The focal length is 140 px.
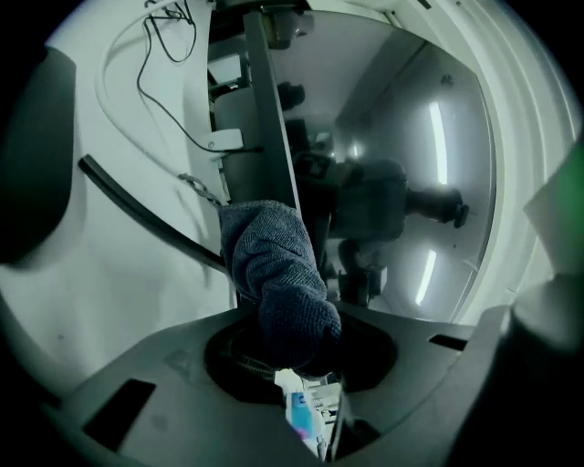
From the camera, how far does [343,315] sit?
85 millimetres

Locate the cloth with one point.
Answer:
(274, 274)

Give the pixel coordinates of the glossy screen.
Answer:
(401,182)

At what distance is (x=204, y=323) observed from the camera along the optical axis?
0.239 feet

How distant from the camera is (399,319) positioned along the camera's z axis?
6.5cm
